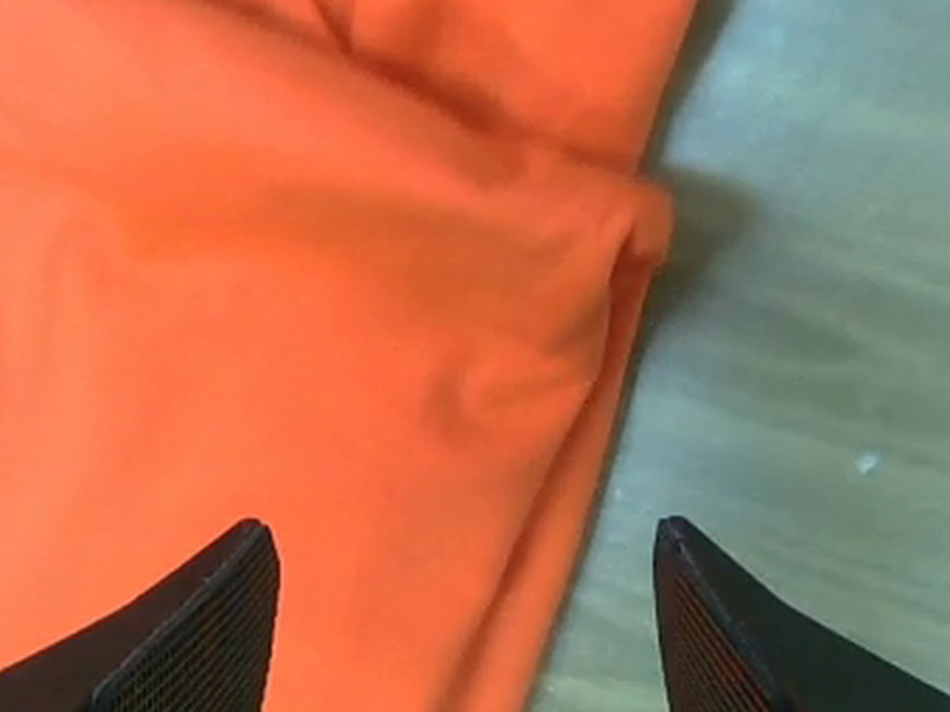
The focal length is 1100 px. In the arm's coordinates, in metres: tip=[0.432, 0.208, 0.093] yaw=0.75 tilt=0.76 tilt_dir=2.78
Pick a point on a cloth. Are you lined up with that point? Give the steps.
Cloth: pixel (180, 183)
Going straight down, the gripper lands at: (602, 436)
Gap right in the picture ≈ -0.073 m
Gap up in the picture ≈ 0.048 m
Picture right, in the arm's axes = (cos(yaw), sin(yaw)) = (cos(0.75), sin(0.75)) = (0.732, 0.682)
Picture up, in the arm's axes = (-sin(yaw), cos(yaw)) = (-0.682, 0.732)
Move = gap right × picture right + gap up × picture up = -0.073 × (0.732, 0.682) + 0.048 × (-0.682, 0.732) = (-0.086, -0.015) m
Goal = tip + move = (0.432, 0.208) + (-0.086, -0.015) = (0.346, 0.193) m
Length of the move = √((-0.086)² + (-0.015)²) = 0.087 m
Lined up (within 0.02 m)? 0.087 ≥ 0.02, so no
